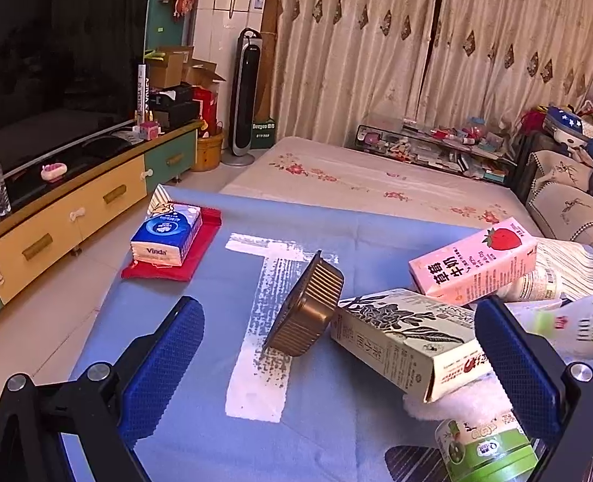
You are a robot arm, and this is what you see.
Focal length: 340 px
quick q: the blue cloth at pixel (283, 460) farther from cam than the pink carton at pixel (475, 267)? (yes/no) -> no
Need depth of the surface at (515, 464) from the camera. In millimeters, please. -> 124 mm
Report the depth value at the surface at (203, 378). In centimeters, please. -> 21.8 cm
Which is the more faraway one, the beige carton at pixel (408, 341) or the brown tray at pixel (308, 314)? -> the brown tray
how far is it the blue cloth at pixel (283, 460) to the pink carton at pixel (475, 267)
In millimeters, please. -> 218 mm
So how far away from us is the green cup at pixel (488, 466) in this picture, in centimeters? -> 13.1 cm
